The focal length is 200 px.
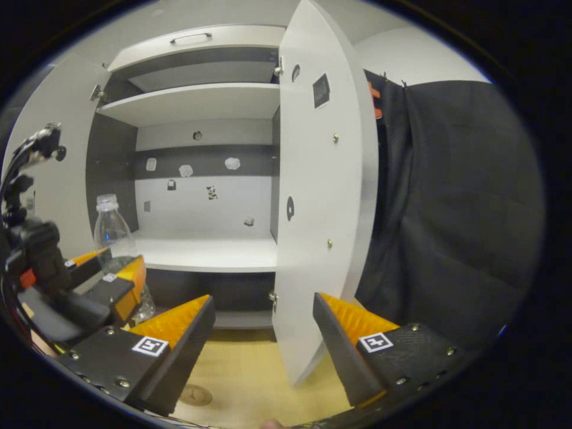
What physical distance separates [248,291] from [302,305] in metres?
0.432

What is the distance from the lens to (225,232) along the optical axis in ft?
1.991

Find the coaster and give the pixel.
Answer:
(195, 395)

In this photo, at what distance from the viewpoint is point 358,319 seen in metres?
0.100

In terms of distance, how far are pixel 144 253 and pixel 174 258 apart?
9.5 cm

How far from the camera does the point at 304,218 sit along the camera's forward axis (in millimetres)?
244

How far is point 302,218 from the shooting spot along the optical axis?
0.829 ft

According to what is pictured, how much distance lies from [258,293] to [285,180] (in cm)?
47.4

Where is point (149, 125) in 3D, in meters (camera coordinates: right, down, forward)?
(-0.477, -0.378, 0.487)

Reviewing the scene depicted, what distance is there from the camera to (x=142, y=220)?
0.547 meters

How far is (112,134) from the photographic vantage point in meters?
0.346

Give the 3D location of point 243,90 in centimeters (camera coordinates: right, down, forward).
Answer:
(-9.0, -34.8, 36.9)

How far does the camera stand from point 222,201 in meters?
0.619

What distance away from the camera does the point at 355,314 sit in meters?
0.106

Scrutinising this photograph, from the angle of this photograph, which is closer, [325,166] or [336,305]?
[336,305]

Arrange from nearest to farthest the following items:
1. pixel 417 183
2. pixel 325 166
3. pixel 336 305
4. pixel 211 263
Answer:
1. pixel 336 305
2. pixel 325 166
3. pixel 211 263
4. pixel 417 183

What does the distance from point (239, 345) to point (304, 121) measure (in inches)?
28.62

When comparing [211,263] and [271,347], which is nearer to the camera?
[211,263]
